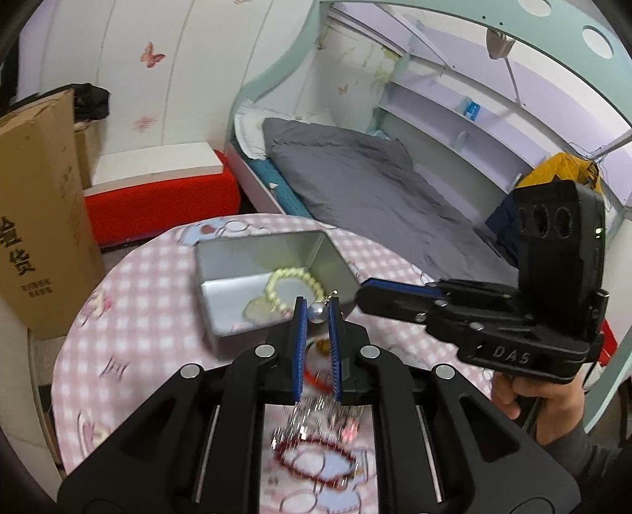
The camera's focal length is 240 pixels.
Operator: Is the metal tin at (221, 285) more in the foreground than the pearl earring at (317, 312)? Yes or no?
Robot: No.
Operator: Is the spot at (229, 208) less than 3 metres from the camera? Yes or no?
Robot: Yes.
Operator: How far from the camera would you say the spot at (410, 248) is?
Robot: 0.829 metres.
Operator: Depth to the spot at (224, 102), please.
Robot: 1.072 metres.
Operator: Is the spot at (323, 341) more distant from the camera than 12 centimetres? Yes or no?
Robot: Yes.
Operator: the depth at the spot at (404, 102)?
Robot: 1.545 metres.
